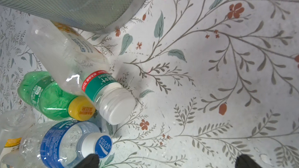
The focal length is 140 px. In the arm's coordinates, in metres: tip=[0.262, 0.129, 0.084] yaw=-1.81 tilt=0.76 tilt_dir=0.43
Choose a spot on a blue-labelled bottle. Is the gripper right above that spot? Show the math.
Blue-labelled bottle: pixel (63, 147)
Spot straight below the gripper: (200, 136)
Error right in the image ≈ -0.152 m
Error up in the image ≈ -0.017 m
Image right, in the arm's axes = (cos(yaw), sin(yaw)) = (cos(-1.81), sin(-1.81)) = (-0.237, -0.972)
Image up, in the arm's axes = (-sin(yaw), cos(yaw)) = (0.972, -0.237)
Move = error right × image right + error up × image up = -0.152 × (-0.237, -0.972) + (-0.017) × (0.972, -0.237) = (0.019, 0.152) m
New position = tip + move = (0.262, 0.129) + (0.019, 0.152) = (0.281, 0.281) m
Length of the move = √(0.019² + 0.152²) = 0.153 m
Lined up (within 0.02 m)? 0.153 ≥ 0.02, so no
